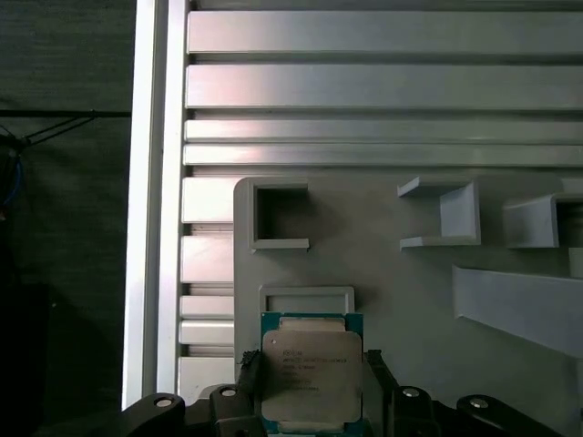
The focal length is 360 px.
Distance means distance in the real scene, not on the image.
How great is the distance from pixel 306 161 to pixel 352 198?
0.131 feet

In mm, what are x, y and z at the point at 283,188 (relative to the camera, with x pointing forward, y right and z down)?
(202, -3, -19)

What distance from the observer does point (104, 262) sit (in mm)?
1080

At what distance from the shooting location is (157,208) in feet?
0.812

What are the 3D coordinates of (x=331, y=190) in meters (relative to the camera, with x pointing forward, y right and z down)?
(0.237, 0.027, -0.021)

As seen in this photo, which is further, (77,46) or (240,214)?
(77,46)

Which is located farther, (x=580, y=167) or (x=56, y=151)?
(x=56, y=151)

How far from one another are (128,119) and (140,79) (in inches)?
38.79

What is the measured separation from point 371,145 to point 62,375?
119.0 cm

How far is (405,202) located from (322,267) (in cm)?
6.9

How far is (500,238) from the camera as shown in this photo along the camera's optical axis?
0.765ft

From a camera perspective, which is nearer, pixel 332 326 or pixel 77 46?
pixel 332 326

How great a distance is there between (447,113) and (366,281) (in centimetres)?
12.9

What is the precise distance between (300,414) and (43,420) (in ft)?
4.089

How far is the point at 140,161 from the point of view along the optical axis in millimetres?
246

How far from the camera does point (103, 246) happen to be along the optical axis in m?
1.085

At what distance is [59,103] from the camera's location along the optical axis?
113.3 cm

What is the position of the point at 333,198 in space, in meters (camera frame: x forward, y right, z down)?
(0.237, 0.029, -0.016)

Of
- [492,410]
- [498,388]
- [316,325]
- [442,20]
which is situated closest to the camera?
[492,410]

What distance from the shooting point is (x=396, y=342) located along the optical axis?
229mm

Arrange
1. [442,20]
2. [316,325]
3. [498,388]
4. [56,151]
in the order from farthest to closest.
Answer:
[56,151] > [442,20] > [498,388] > [316,325]

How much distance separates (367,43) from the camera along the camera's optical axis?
25.1cm

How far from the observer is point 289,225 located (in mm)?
235
